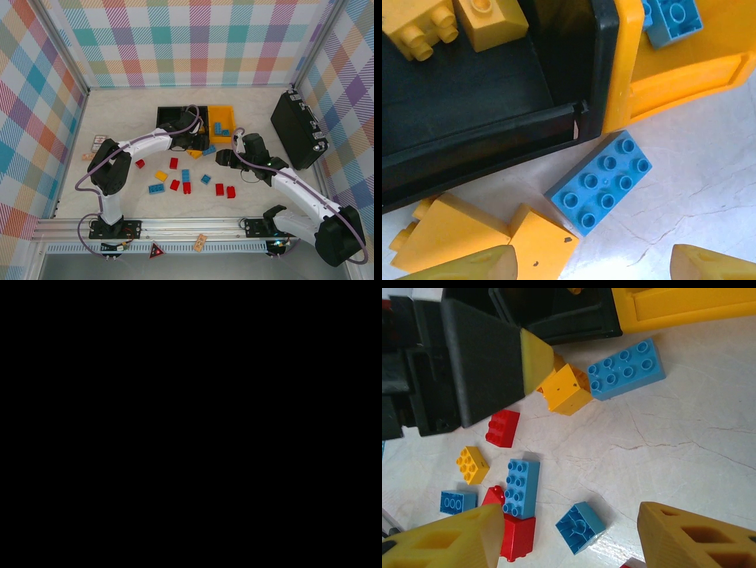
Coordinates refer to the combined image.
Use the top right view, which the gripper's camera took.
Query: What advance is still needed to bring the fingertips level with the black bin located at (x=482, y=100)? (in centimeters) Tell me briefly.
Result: Approx. 8.1 cm.
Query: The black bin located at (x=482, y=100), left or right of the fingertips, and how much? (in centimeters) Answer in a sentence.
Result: That's 6.3 cm to the left.
